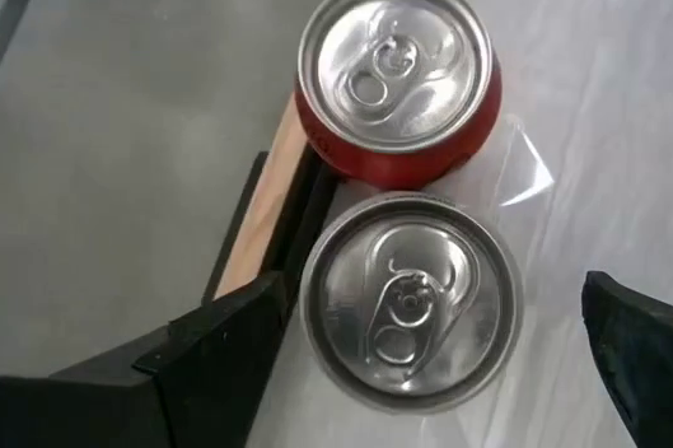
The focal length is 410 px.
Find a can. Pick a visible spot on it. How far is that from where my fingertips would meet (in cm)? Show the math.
Where the fingertips would meet: at (435, 294), depth ≈ 11.0 cm
Can: at (410, 293), depth ≈ 10.1 cm
Ahead = object depth - fingertip depth = 10.1 - 11.0 = -0.9 cm
Right of the fingertips ≈ -0.7 cm
Down from the fingertips ≈ -0.2 cm
Straight-line distance = √(ahead² + right² + down²) = √((-0.9)² + (-0.7)² + (-0.2)²) = 1.2 cm
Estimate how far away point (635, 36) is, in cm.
23.6
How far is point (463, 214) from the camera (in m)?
0.104
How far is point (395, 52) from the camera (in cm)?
10.4
